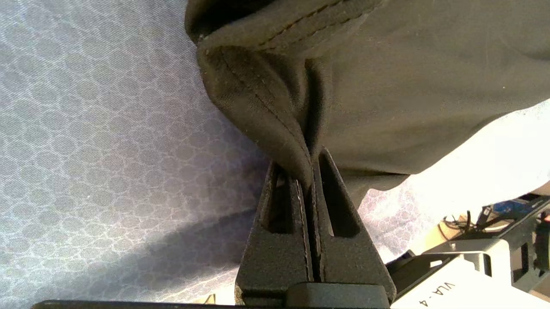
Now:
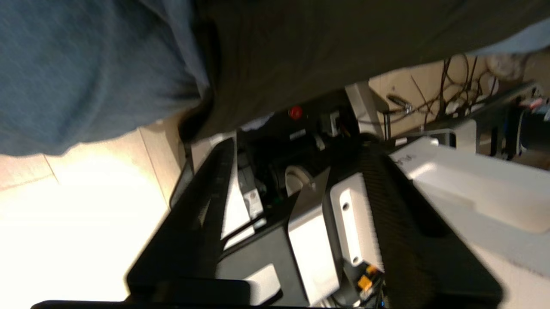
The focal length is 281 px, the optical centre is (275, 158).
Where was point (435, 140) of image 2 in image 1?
[471, 265]
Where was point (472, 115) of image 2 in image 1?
[501, 234]
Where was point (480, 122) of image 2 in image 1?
[510, 241]
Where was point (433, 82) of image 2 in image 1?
hidden
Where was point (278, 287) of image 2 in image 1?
out of view
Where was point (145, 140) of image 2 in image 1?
hidden
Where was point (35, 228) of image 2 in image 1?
out of view
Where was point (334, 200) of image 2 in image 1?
out of view
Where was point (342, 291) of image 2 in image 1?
out of view
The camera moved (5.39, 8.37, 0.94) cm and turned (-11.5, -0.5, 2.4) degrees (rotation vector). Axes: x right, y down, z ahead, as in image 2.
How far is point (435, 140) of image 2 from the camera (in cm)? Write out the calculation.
In image 1: (471, 265)
Lens distortion: small
Corrected for the turn = (471, 265) rotated by (11.5, 0.5, -2.4) degrees = (468, 197)
Parallax in y = 197 - 140 = 57 px
Pixels from centre = 197 - 158 = 39 px
Depth = (focal length * move down - pixels from centre * move ahead) / parallax = (281 * 8.37 - 39 * 0.94) / 57 = (2351.97 - 36.66) / 57 = 2315.31 / 57 = 40.6 cm
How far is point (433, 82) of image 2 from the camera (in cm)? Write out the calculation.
In image 1: hidden, so can't triangulate
Depth by eye ~ 107.2 cm
